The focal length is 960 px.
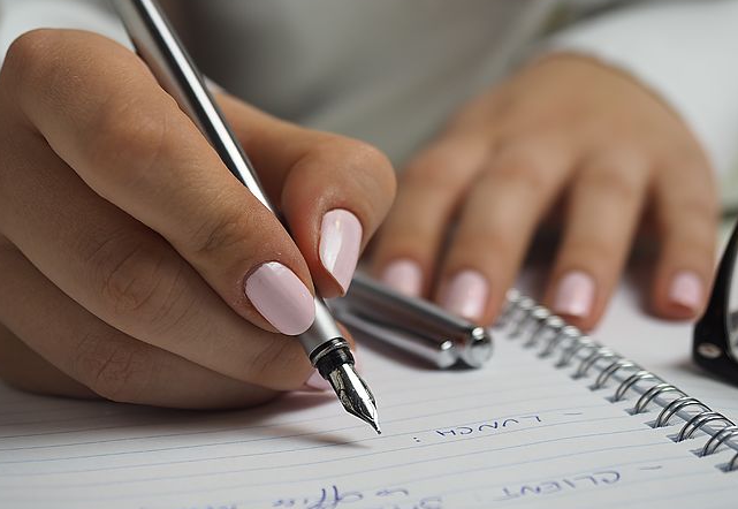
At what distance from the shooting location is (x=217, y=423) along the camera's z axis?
1.03 feet

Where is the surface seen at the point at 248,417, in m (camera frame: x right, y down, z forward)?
(-0.04, 0.05, 0.32)

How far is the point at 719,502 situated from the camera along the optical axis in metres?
0.25

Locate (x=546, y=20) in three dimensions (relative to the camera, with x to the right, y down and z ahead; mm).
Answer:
(121, -160, 652)

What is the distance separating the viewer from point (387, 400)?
327 mm

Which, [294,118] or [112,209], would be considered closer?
[112,209]

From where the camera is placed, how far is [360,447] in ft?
0.96

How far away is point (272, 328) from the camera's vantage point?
0.98 ft

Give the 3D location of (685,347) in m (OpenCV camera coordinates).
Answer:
(0.13, 0.04, 0.39)

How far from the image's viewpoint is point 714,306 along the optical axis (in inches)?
14.9

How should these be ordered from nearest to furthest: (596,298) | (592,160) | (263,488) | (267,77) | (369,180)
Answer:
(263,488), (369,180), (596,298), (592,160), (267,77)

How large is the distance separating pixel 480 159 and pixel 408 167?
0.04m

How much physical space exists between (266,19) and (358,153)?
41 cm

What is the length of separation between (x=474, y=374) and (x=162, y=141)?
14 centimetres

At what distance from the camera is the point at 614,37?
594 millimetres

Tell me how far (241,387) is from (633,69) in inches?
14.1

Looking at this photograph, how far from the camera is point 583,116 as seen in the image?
534mm

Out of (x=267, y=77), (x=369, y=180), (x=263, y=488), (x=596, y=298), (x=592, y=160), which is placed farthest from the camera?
(x=267, y=77)

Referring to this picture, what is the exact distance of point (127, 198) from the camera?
29 centimetres

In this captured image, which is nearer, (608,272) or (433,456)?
(433,456)

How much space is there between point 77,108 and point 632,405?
197mm

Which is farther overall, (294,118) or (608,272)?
(294,118)

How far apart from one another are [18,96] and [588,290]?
0.25 metres
